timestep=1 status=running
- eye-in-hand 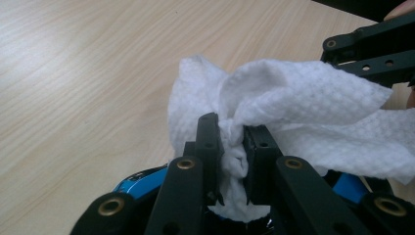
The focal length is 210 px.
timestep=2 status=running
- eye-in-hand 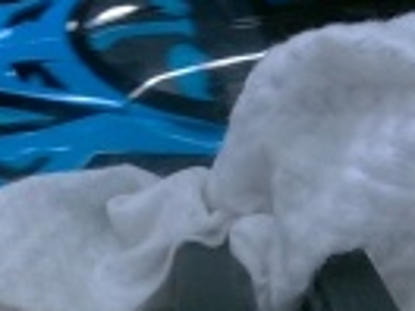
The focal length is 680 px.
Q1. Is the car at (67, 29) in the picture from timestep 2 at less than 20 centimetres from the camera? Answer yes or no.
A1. Yes

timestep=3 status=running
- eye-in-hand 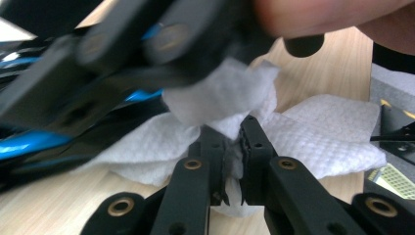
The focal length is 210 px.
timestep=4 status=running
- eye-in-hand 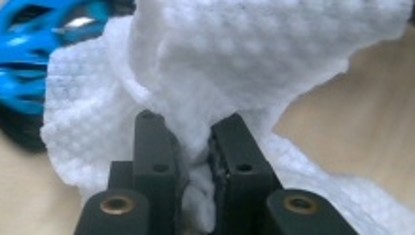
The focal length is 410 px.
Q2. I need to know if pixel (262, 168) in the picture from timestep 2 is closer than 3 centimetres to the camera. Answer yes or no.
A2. No

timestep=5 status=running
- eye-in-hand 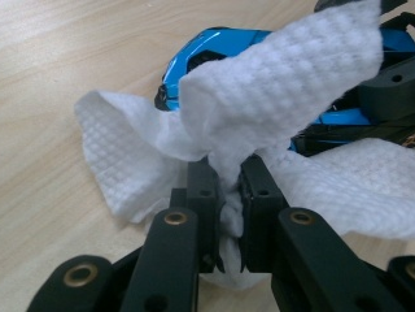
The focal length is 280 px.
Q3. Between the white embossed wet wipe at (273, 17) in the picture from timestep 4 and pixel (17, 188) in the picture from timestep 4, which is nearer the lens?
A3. The white embossed wet wipe at (273, 17) in the picture from timestep 4

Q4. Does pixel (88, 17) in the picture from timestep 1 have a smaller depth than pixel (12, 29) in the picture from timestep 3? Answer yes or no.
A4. No

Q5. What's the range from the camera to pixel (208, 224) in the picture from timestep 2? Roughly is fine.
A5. ~8 centimetres

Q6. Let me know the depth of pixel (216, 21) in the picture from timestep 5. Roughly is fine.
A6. ~18 centimetres

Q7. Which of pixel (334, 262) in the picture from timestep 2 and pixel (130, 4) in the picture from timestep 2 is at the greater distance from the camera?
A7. Pixel (130, 4) in the picture from timestep 2

